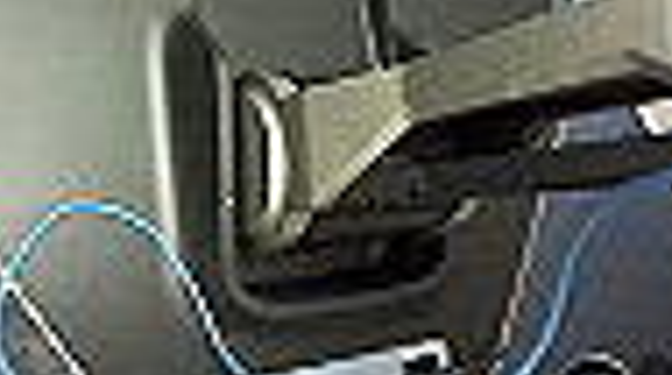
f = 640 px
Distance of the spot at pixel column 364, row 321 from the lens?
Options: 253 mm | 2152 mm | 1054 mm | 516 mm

516 mm

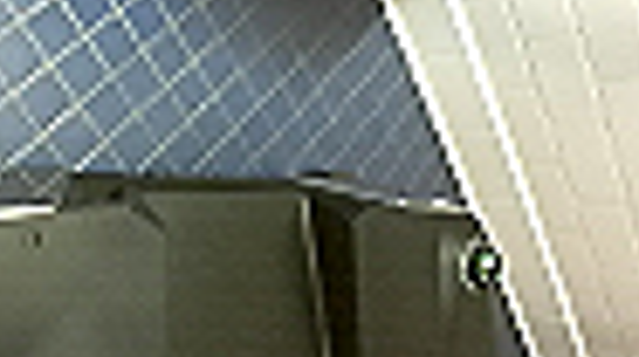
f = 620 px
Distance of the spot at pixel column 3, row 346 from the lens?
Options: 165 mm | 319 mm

319 mm

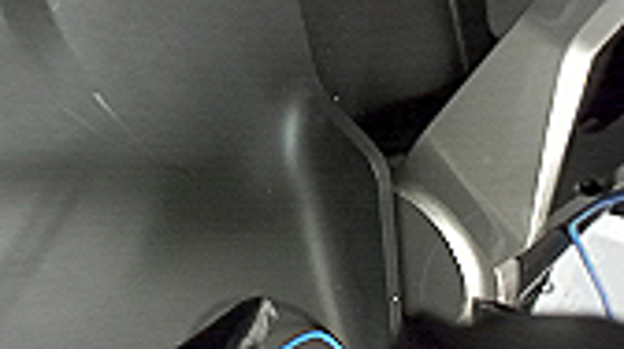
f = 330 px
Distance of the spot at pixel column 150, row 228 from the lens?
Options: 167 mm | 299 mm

167 mm

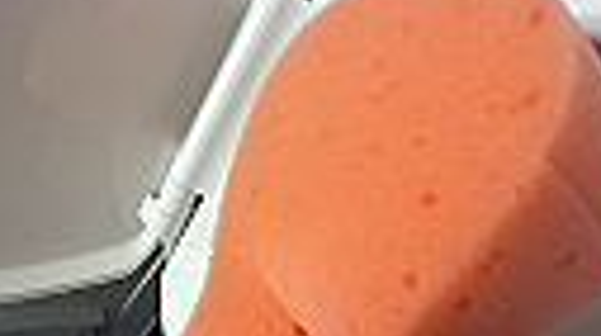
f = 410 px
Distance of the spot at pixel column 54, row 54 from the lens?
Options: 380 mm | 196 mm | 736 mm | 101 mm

196 mm

